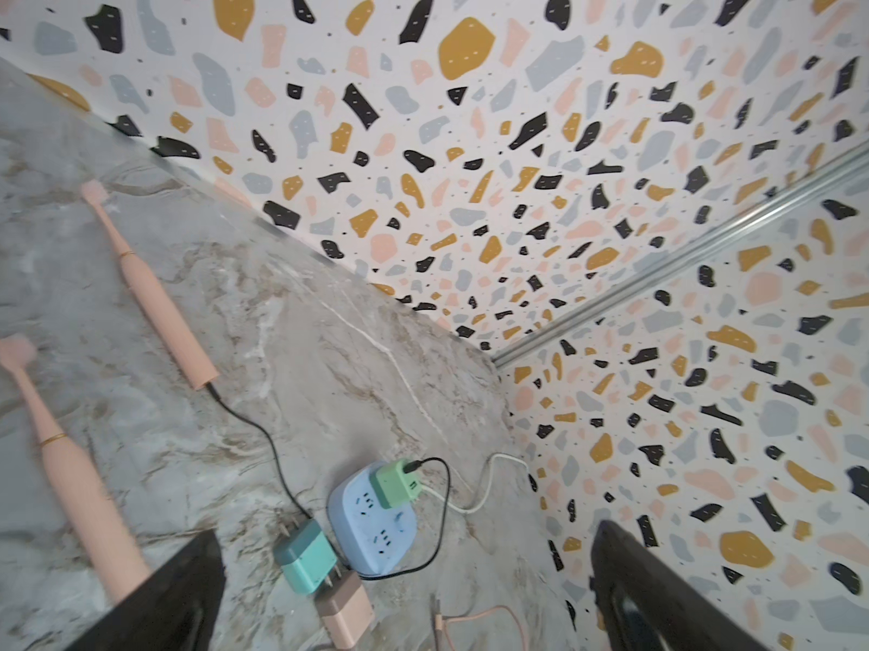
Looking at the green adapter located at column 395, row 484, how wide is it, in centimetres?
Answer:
Around 5.0 centimetres.
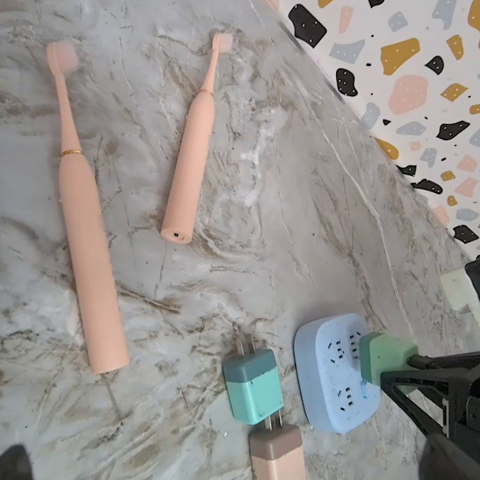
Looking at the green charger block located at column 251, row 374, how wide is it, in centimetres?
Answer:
Around 4.4 centimetres.
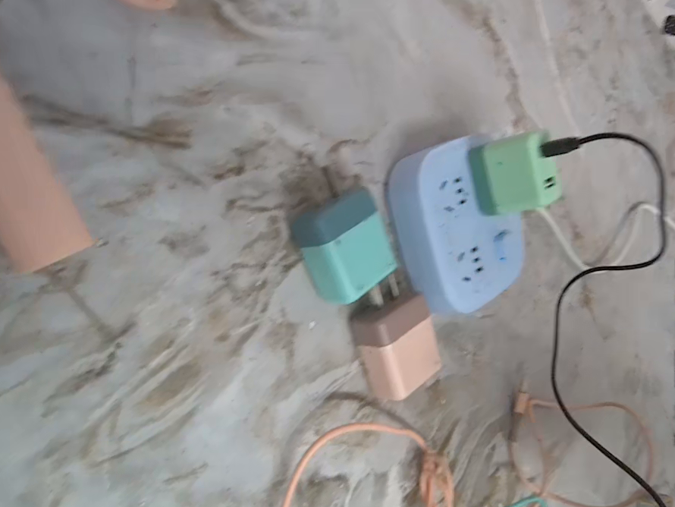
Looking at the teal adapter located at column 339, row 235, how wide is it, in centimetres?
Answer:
Around 4.4 centimetres.
